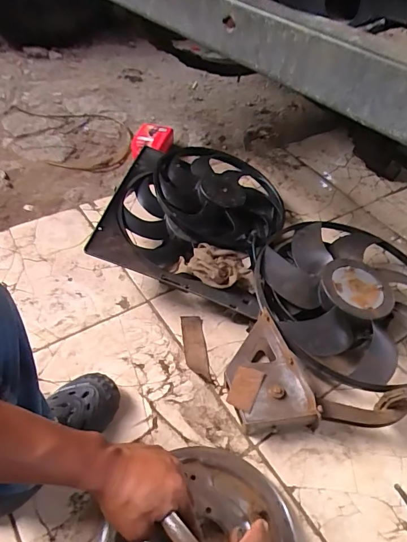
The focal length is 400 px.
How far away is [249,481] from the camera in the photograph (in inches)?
26.70

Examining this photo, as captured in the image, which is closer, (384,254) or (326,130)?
(384,254)

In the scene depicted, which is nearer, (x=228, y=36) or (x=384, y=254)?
(x=228, y=36)

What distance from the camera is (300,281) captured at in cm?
90.9

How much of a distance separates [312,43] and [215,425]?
2.179ft

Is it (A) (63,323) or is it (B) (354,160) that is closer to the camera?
(A) (63,323)

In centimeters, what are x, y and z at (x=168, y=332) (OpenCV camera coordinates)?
(-7.6, 13.5, 87.4)

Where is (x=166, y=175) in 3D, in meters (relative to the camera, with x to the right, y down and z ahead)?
(-0.093, -0.239, 1.004)

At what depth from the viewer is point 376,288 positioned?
920mm

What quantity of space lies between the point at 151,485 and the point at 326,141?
1316 mm

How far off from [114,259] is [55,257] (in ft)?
0.65

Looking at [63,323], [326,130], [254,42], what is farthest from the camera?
[326,130]

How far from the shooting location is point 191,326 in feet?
2.91

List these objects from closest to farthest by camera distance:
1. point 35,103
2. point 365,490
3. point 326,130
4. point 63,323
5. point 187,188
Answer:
1. point 365,490
2. point 63,323
3. point 187,188
4. point 35,103
5. point 326,130

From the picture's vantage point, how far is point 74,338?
824 mm

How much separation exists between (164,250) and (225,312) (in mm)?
212

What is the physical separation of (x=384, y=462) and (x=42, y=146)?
1.16m

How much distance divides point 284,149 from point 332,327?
0.74 metres

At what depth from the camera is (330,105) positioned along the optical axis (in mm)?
640

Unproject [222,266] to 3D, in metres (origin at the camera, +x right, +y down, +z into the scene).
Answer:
(0.043, -0.010, 0.909)

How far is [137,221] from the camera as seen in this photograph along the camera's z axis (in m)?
0.94

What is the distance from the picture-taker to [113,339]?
2.772 feet

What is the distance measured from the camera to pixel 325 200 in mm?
1241
